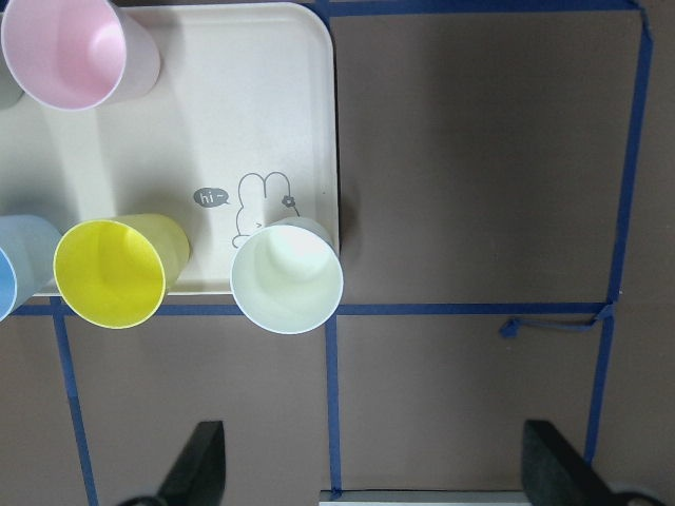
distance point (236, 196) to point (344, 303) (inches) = 5.0
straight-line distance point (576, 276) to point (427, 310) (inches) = 5.0
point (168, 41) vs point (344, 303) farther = point (344, 303)
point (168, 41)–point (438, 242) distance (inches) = 10.2
